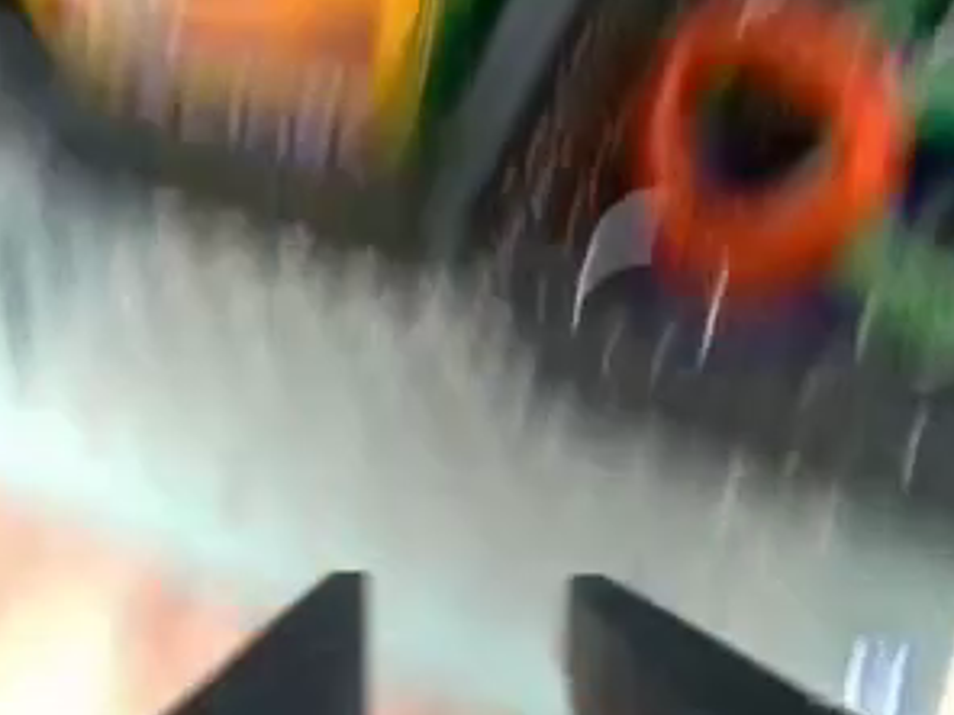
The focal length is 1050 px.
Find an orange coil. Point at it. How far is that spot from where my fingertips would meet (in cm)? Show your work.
Where the fingertips would meet: at (472, 631), depth: about 11.0 cm
Orange coil: at (749, 239), depth: about 18.4 cm
Ahead = object depth - fingertip depth = 18.4 - 11.0 = 7.4 cm
Right of the fingertips: about 5.6 cm
Down from the fingertips: about -5.6 cm
Distance = sqrt(ahead^2 + right^2 + down^2) = sqrt(7.4^2 + 5.6^2 + (-5.6)^2) = 10.8 cm
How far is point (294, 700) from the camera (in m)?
0.075
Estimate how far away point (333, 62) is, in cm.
16.9
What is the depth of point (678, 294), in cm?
19.2
